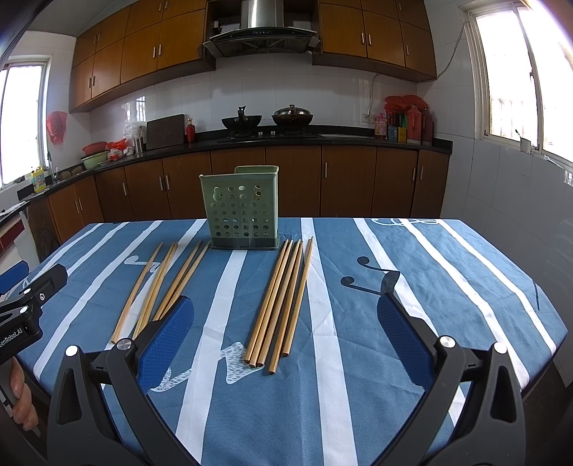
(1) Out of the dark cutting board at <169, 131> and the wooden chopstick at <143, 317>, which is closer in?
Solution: The wooden chopstick.
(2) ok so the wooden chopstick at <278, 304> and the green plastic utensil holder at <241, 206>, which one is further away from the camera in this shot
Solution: The green plastic utensil holder.
